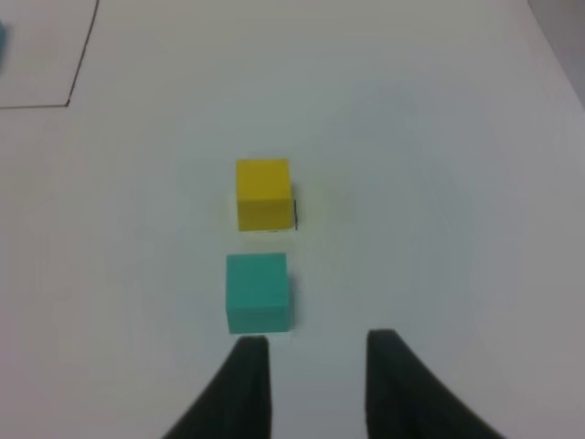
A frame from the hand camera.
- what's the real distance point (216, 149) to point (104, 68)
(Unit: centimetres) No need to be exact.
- My estimate is 16 cm.
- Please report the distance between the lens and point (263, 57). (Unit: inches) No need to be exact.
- Point (263, 57) sits about 22 in away.
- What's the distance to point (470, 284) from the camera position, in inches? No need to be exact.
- Looks like 16 in.
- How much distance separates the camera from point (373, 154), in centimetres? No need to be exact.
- Roughly 49 cm.
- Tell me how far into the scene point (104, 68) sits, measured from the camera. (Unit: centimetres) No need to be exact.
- The depth is 54 cm.
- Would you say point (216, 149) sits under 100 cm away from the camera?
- yes
